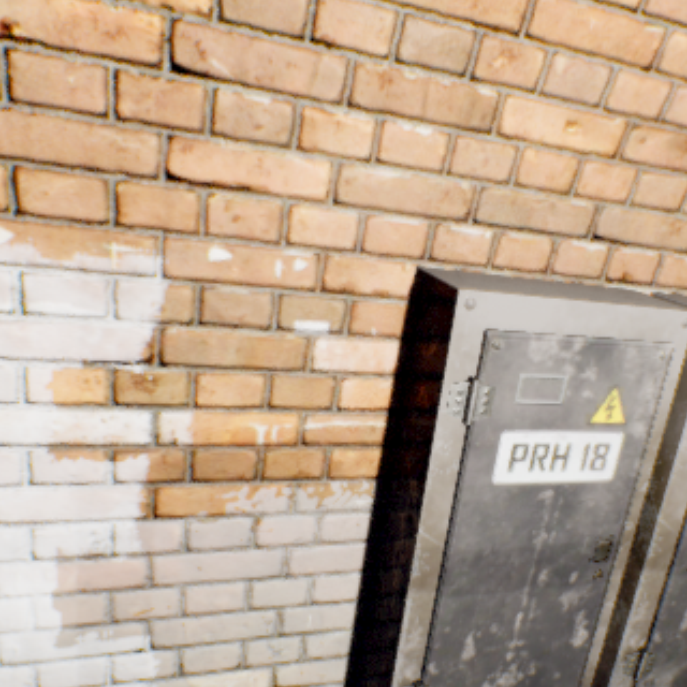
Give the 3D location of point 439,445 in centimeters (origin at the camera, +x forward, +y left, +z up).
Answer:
(138, -20, -21)

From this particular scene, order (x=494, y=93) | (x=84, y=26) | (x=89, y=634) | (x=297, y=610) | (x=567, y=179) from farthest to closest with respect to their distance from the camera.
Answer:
(x=297, y=610) > (x=89, y=634) > (x=567, y=179) > (x=494, y=93) > (x=84, y=26)

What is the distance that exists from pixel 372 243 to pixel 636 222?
65 centimetres

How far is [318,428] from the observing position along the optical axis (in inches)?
63.6

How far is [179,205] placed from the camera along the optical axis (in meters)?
1.37

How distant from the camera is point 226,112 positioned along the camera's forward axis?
51.9 inches

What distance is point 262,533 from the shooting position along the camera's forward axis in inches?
65.9

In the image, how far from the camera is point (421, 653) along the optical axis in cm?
153

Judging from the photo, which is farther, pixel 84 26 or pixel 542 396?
pixel 542 396

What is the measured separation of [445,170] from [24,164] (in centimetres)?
77

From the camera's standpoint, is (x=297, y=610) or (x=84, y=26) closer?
(x=84, y=26)

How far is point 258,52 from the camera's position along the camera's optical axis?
4.20 ft

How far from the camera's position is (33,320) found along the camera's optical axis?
1.40 m

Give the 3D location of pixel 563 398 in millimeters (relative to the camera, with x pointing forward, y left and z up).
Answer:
(1407, -474, -119)

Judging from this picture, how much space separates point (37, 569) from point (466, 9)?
4.75ft

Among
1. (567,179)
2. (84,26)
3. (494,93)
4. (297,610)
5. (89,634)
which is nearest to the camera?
(84,26)

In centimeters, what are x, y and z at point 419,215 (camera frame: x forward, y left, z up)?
(148, -17, 27)

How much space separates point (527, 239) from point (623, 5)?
1.60 ft

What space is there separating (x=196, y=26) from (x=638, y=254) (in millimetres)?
1086

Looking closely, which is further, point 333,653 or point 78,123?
point 333,653

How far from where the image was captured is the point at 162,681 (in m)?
1.73

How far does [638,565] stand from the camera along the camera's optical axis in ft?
5.40

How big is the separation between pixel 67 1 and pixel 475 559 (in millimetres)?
1270
